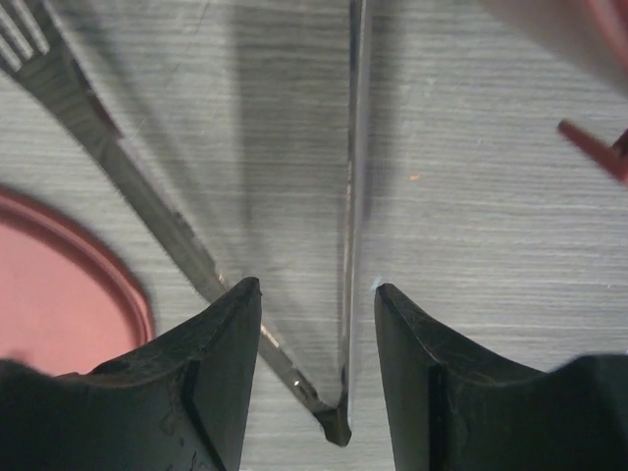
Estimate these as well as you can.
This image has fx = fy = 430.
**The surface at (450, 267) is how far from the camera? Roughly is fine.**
The surface at (450, 267) appears at a camera distance of 0.19 metres.

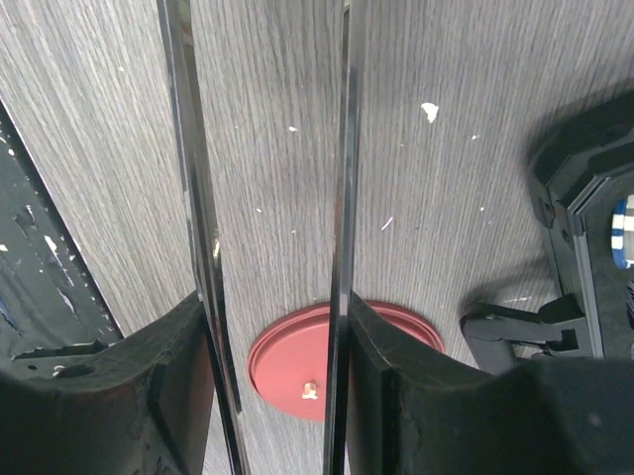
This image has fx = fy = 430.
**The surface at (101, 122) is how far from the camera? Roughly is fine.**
The surface at (101, 122) appears at a camera distance of 0.19 metres.

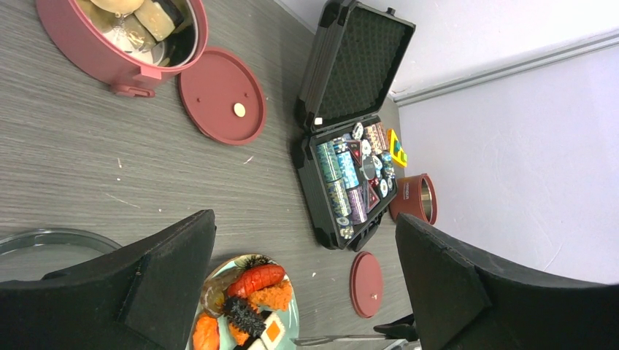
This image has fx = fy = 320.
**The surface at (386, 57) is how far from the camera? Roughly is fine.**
The surface at (386, 57) appears at a camera distance of 0.68 metres.

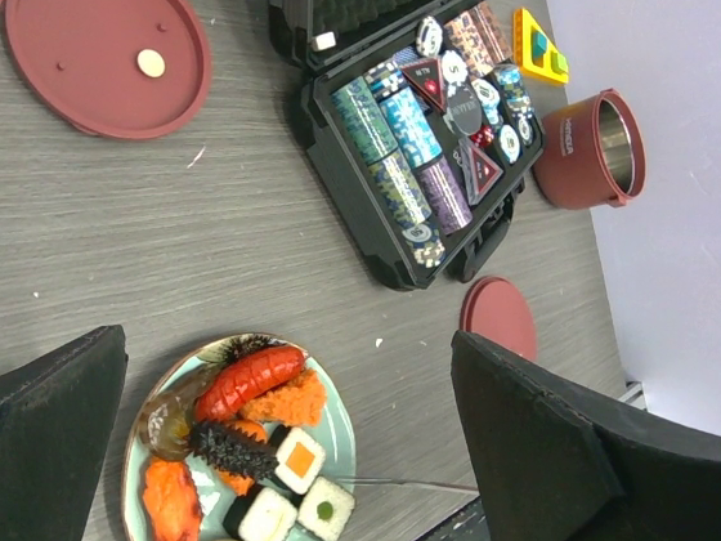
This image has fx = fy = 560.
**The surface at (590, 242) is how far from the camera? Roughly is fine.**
The surface at (590, 242) appears at a camera distance of 0.89 metres.

